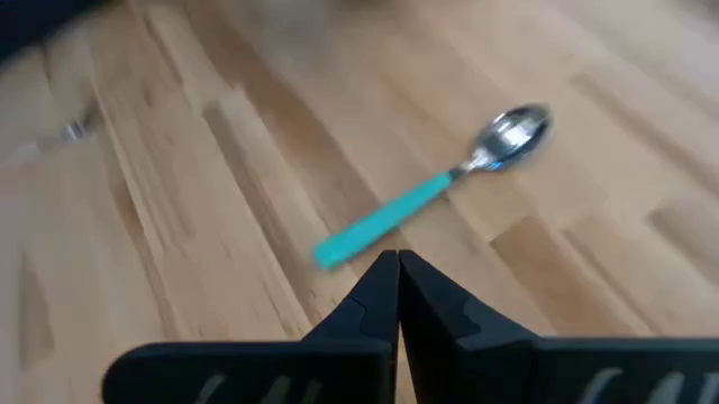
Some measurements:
Depth of the surface at 635,293 from the viewer?
=> 225 mm
In this photo, does the surface at 36,134 lie less than 600 mm from the point the shot was taken from?
=> yes
Length of the straight line joining the surface at 303,268 and the surface at 36,134?
=> 335 mm
Would you say the surface at 682,172 lies more than 500 mm from where the camera is?
=> no
Does the surface at 139,310 lie beyond 200 mm of the camera?
=> yes
Report the depth value at the surface at 555,212.
=> 251 mm
What depth does the camera see the surface at 303,268 at?
=> 268 mm
